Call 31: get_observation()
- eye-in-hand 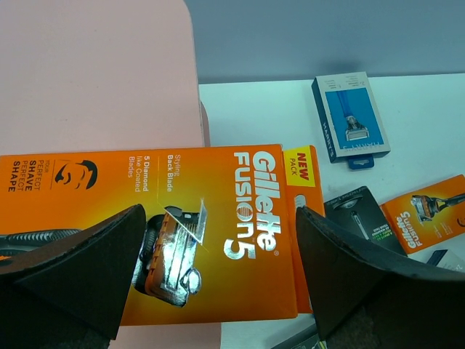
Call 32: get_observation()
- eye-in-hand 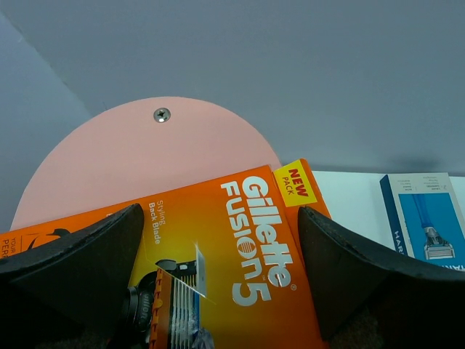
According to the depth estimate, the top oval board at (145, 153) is 7.7 inches from the camera.
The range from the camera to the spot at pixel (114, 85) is 15.2 inches.
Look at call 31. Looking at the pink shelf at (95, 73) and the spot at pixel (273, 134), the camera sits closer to the pink shelf at (95, 73).
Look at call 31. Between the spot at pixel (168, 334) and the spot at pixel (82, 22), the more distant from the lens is the spot at pixel (82, 22).
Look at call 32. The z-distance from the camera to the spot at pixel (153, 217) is 5.7 inches.
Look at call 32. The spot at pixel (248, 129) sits 7.6 inches from the camera.
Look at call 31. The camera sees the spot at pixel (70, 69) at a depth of 8.7 inches.
